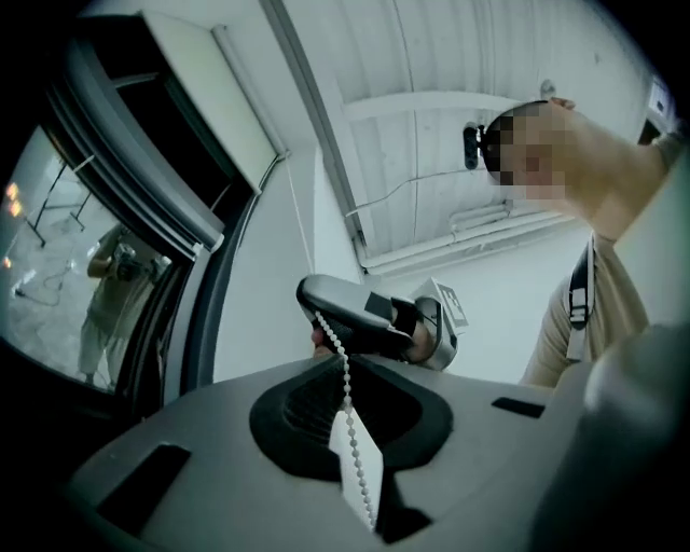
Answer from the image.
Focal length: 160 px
camera distance the spot at pixel (424,203) minus the spot at pixel (356,206) ... 242 mm
camera distance the spot at pixel (221,297) minus the spot at pixel (424,316) ... 171 mm
camera distance the spot at pixel (390,183) minus the spot at pixel (233,142) ... 905 mm
the spot at pixel (263,215) depth estimate ... 462 mm
line length the spot at pixel (233,142) to the spot at pixel (221,297) ... 533 mm
the spot at pixel (390,183)–the spot at pixel (356,206) distance ... 406 mm
